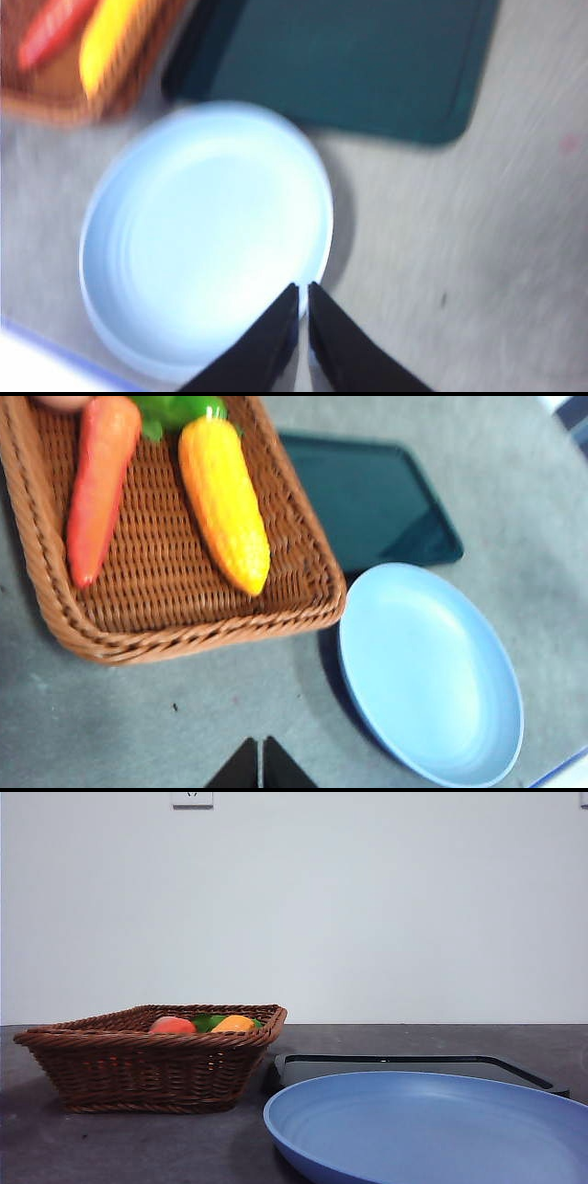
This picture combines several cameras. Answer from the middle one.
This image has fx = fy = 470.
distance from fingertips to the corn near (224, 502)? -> About 24.5 cm.
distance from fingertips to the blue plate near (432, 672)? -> About 35.2 cm.
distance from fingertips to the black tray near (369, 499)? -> About 42.9 cm.
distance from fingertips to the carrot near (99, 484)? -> About 23.9 cm.
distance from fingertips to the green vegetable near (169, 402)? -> About 32.1 cm.
